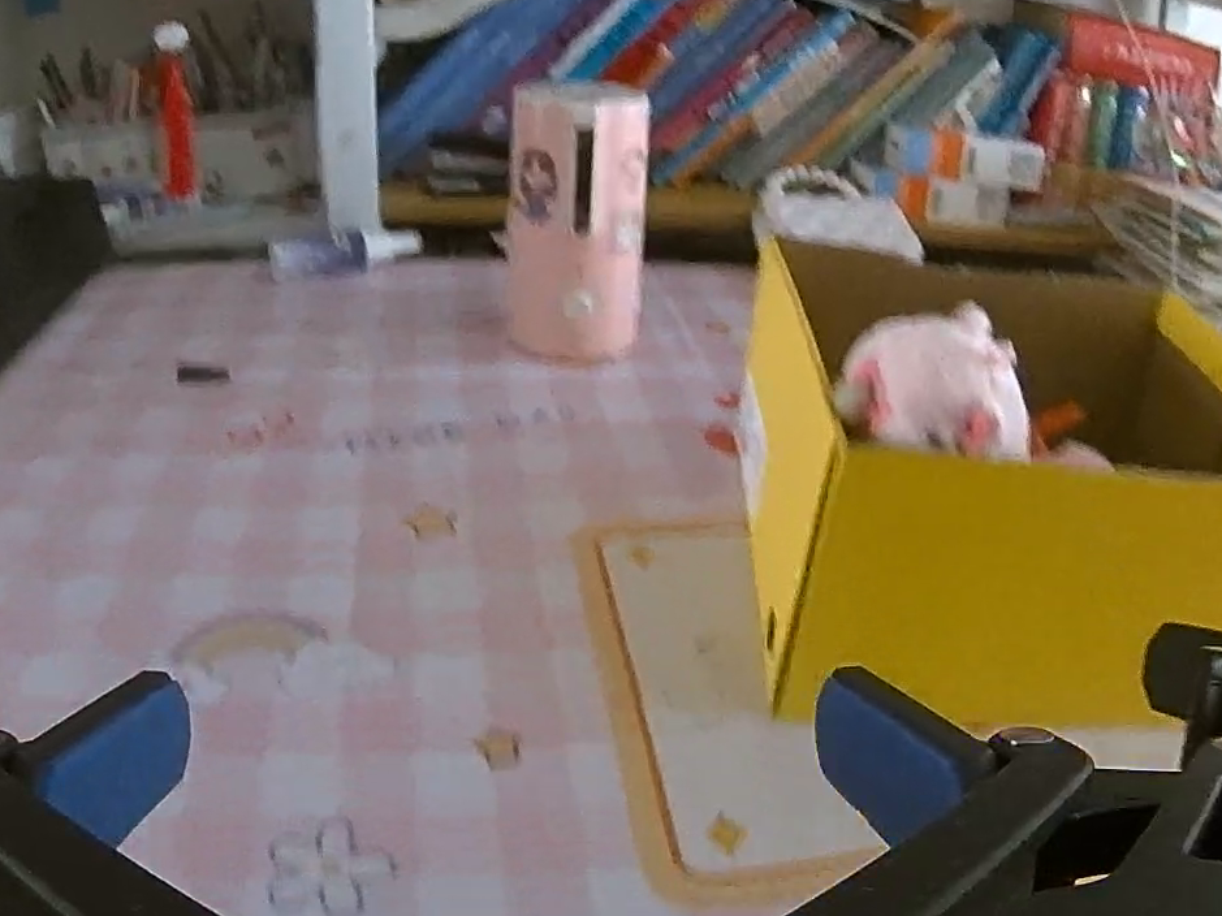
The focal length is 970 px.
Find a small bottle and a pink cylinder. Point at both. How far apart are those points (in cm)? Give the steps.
Small bottle: pixel (341, 253), depth ≈ 72.5 cm
Pink cylinder: pixel (582, 224), depth ≈ 56.2 cm
Offset in the image plane ≈ 17.1 cm
Depth offset = 72.5 - 56.2 = 16.3 cm
Total distance = √(offset in the image plane² + depth offset²) = √(17.1² + 16.3²) = 23.6 cm
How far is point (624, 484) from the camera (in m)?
0.485
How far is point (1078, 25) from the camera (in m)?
0.790
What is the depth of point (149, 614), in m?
0.388
